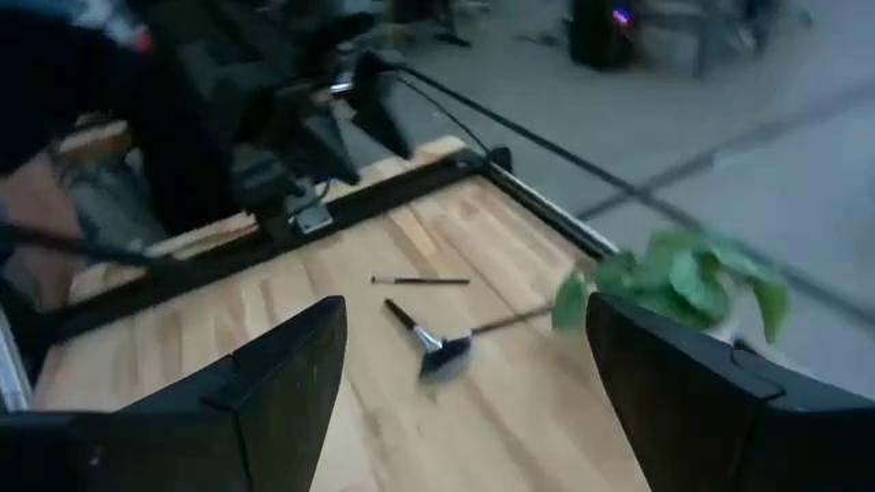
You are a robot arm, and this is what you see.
The remaining forward travel before the fingers are even with the green leafy plant seen at <691, 279> is 23.8 cm.
The lateral offset of the green leafy plant seen at <691, 279> from the gripper fingertips is 20.1 cm to the right.
